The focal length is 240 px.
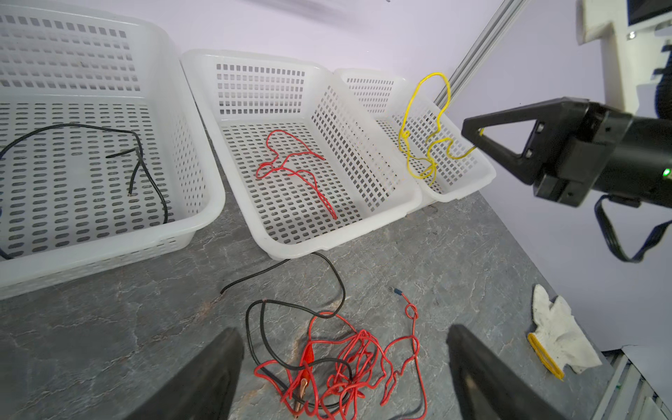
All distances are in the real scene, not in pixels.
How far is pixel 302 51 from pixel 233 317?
0.476 meters

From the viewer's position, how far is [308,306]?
0.316 m

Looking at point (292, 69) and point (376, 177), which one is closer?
point (376, 177)

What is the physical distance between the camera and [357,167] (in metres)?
0.446

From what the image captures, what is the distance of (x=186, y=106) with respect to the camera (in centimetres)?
28.7

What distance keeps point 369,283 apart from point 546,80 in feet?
2.073

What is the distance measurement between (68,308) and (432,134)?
0.664 meters

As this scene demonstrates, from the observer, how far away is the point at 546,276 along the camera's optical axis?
0.594 meters

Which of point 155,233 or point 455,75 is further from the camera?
point 455,75

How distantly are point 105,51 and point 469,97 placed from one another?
2.717 ft

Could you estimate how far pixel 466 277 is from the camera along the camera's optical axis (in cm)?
45.8

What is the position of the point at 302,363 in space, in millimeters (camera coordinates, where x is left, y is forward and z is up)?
(45, 277, -171)

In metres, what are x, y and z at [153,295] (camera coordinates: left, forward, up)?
(0.207, 0.261, -0.091)

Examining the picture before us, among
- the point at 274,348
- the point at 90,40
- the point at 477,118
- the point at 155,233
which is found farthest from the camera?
the point at 90,40

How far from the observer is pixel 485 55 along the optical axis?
0.655 m

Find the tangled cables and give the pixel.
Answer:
(359, 366)

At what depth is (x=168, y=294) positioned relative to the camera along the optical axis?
266 millimetres

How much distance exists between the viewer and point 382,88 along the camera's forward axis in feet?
1.995
